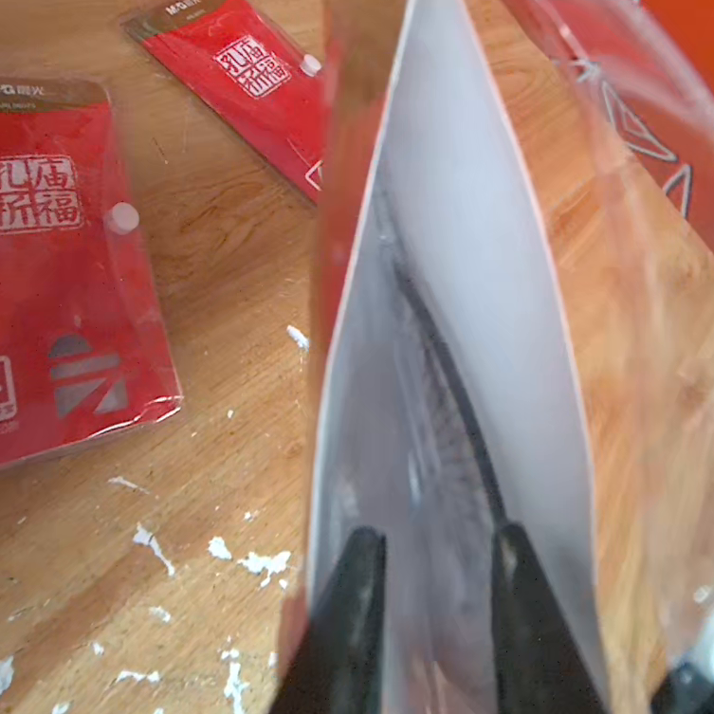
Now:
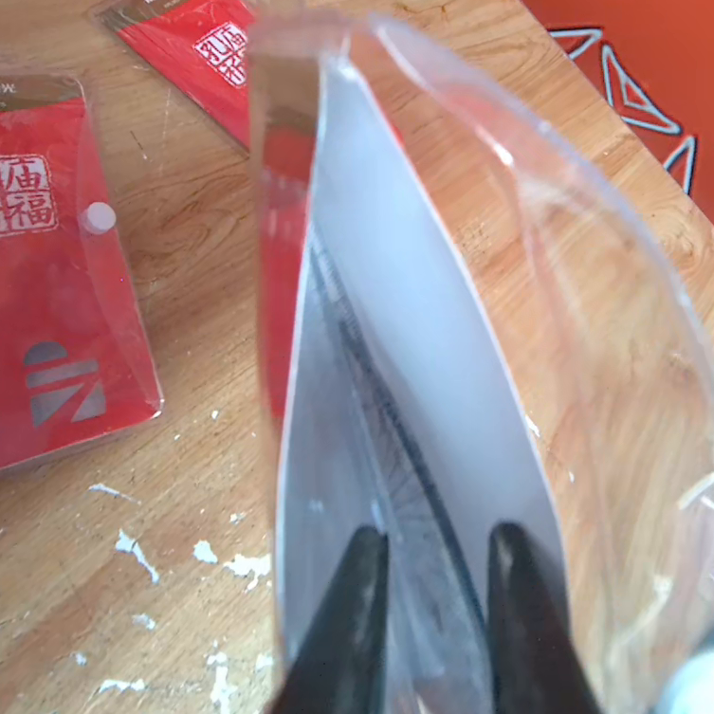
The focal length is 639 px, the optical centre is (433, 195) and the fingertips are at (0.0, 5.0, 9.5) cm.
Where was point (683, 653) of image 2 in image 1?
out of view
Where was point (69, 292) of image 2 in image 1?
[93, 289]
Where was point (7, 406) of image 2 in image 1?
[32, 396]
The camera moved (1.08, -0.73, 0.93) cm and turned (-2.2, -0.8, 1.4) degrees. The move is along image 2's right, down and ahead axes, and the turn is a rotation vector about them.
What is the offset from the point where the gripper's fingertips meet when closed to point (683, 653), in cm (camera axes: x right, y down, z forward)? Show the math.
Same point in image 1: out of view, so can't triangulate
Depth ≈ 8.0 cm
Right of the camera ≈ 3.1 cm
Down from the camera ≈ 5.4 cm
From the fingertips = (right, down, depth) - fingertips = (3.1, 5.4, 8.0) - (0.0, 5.0, 9.5) = (3.1, 0.4, -1.5) cm
Would closing now pinch that exact spot? maybe
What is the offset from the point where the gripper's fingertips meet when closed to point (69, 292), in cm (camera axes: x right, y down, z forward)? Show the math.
Same point in image 1: (93, 289)
Lens distortion: small
Corrected for the turn = (93, 289) rotated by (2.2, 0.8, -1.4) degrees = (108, 272)
Shift in x = 108 - 69 = 39 px
Pixels from centre = 108 - 433 = -325 px
Depth = (focal length * move right - pixels from centre * move ahead) / shift = (639 * 1.08 - (-325) * 0.93) / 39 = (690.12 - (-302.25)) / 39 = 992.37 / 39 = 25.4 cm
Right of the camera ≈ -14.5 cm
Down from the camera ≈ 3.6 cm
From the fingertips = (right, down, depth) - fingertips = (-14.5, 3.6, 25.4) - (0.0, 5.0, 9.5) = (-14.5, -1.4, 15.9) cm
Would closing now pinch that exact spot? no
